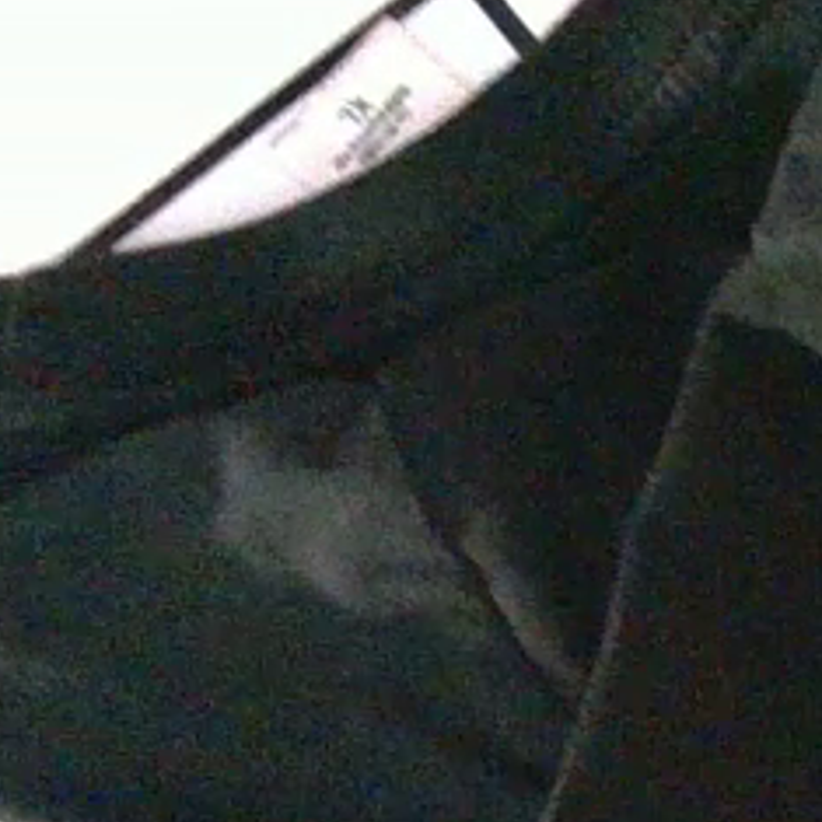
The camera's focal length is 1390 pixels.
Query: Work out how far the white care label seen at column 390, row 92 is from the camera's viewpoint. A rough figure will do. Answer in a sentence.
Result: The range from the camera to the white care label seen at column 390, row 92 is 22cm.
